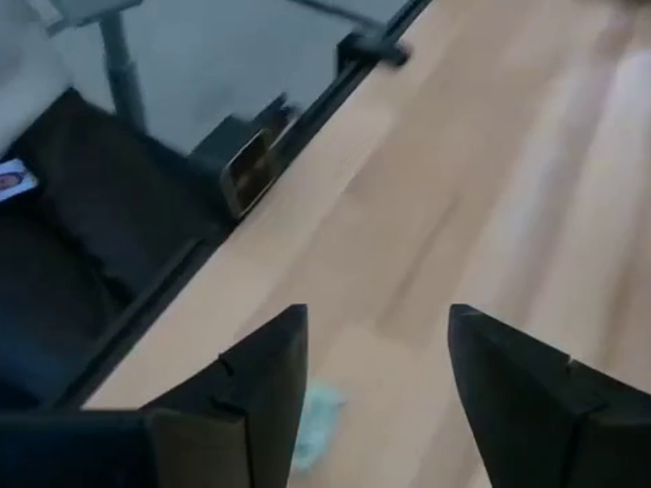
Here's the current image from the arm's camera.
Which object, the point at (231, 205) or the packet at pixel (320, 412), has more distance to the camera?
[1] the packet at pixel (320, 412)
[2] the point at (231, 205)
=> 2
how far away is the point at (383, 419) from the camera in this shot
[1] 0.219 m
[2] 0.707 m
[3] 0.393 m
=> 1
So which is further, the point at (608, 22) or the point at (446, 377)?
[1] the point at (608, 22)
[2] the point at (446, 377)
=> 1
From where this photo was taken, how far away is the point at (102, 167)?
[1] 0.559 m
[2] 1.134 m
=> 1
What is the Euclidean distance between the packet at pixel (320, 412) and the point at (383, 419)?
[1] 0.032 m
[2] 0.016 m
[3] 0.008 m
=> 1
